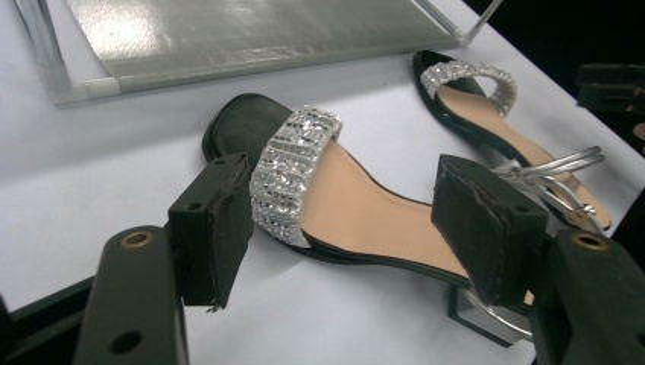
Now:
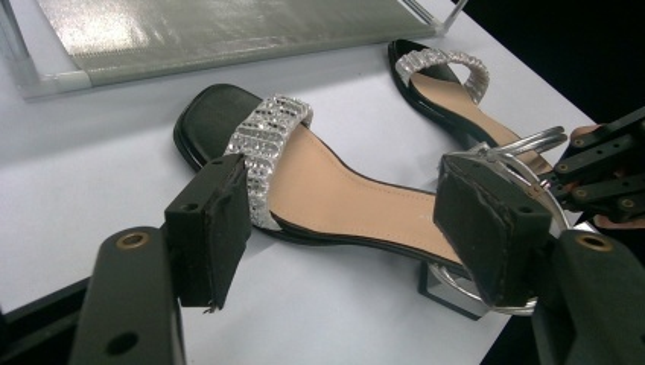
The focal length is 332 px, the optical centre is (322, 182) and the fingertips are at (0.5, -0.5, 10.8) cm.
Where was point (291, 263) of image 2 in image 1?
[319, 281]
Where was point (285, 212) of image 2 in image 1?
[315, 229]
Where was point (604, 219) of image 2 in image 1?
out of view
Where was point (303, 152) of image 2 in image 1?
[332, 167]
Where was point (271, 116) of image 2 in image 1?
[303, 129]
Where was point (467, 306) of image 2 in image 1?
[499, 332]
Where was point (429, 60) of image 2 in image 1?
[457, 72]
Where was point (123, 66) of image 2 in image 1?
[152, 73]
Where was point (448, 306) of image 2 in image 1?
[478, 331]
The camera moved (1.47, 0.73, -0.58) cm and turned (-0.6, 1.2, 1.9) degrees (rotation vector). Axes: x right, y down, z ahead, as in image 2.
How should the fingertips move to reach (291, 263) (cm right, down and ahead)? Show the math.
Same point in image 1: (319, 281)
Lens distortion: small
Corrected for the turn = (319, 281) rotated by (0.6, -1.2, -1.9) degrees = (315, 277)
Disparity in x = 315 - 291 = 24 px
Pixels from centre = 315 - 322 = -7 px
Depth = (focal length * move right - pixels from centre * move ahead) / disparity = (332 * 1.47 - (-7) * (-0.58)) / 24 = (488.04 - 4.06) / 24 = 483.98 / 24 = 20.2 cm
Right of the camera = (x - centre x) * depth / focal length = (291 - 322) * 20.2 / 332 = -1.9 cm
Down from the camera = (y - centre y) * depth / focal length = (263 - 182) * 20.2 / 332 = 4.9 cm
Offset = (right, down, depth) - fingertips = (-1.9, 4.9, 20.2) - (0.5, -0.5, 10.8) = (-2.4, 5.4, 9.4) cm
Between the fingers? no
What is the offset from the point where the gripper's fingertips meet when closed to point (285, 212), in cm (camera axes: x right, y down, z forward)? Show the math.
Same point in image 1: (315, 229)
Lens distortion: small
Corrected for the turn = (315, 229) rotated by (0.6, -1.2, -1.9) degrees = (310, 226)
Disparity in x = 310 - 285 = 25 px
Pixels from centre = 310 - 322 = -12 px
Depth = (focal length * move right - pixels from centre * move ahead) / disparity = (332 * 1.47 - (-12) * (-0.58)) / 25 = (488.04 - 6.96) / 25 = 481.08 / 25 = 19.2 cm
Right of the camera = (x - centre x) * depth / focal length = (285 - 322) * 19.2 / 332 = -2.1 cm
Down from the camera = (y - centre y) * depth / focal length = (212 - 182) * 19.2 / 332 = 1.7 cm
Offset = (right, down, depth) - fingertips = (-2.1, 1.7, 19.2) - (0.5, -0.5, 10.8) = (-2.6, 2.2, 8.4) cm
Between the fingers? no
